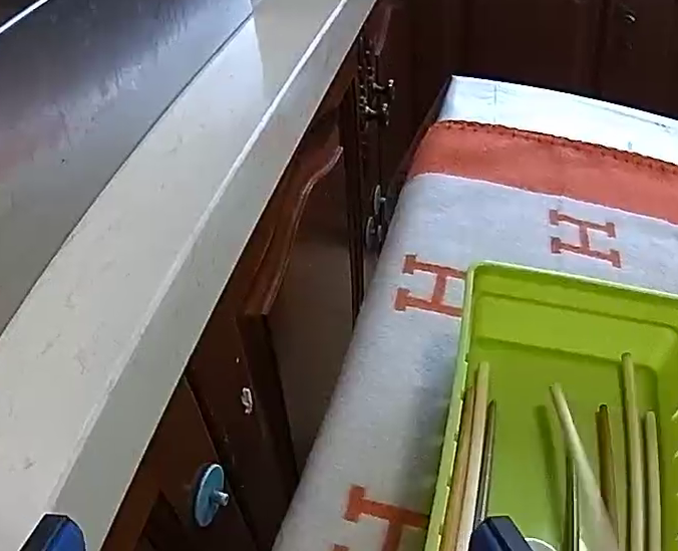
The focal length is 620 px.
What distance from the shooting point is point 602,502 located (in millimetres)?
241

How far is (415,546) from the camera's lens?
23.4cm

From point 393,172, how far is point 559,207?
1.219 ft

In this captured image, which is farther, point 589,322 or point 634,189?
point 634,189

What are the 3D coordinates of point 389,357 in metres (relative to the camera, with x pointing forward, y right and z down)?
(0.305, 0.025, 0.041)

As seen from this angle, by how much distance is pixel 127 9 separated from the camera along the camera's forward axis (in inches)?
10.00

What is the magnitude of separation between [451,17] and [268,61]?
2.266ft

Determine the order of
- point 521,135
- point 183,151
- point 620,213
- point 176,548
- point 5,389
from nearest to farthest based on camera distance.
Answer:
point 5,389
point 183,151
point 176,548
point 620,213
point 521,135

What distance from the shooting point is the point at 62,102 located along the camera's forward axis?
0.22m

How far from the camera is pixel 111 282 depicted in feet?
0.70

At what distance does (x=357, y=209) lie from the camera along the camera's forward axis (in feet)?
2.03

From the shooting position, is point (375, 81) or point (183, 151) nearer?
point (183, 151)

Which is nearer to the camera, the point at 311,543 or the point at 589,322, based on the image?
the point at 311,543

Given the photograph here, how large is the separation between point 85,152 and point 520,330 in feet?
0.72

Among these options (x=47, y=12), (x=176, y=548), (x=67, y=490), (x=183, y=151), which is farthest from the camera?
(x=176, y=548)

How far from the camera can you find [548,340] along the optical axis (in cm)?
29.9

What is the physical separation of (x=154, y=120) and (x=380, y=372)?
0.550 feet

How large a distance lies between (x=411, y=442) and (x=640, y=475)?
4.28 inches

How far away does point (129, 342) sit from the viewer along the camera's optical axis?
191mm

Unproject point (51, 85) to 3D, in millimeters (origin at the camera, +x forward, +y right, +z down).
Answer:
(211, -107, -76)

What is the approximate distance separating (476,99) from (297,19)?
0.600 feet

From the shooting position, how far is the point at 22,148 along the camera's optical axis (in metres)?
0.20

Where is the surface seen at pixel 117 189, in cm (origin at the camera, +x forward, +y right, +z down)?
(25.4, -9.5, -3.9)
